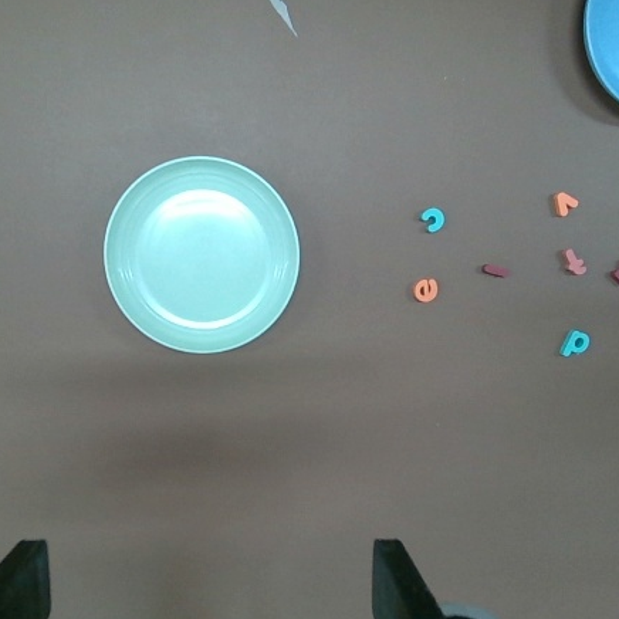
* **the plate near (200, 240) lateral displacement:** left: 0.039 m
* **the plate near (200, 240) distance along gripper axis:** 0.424 m
* **TCP vertical move in camera frame for the plate near (200, 240):** up
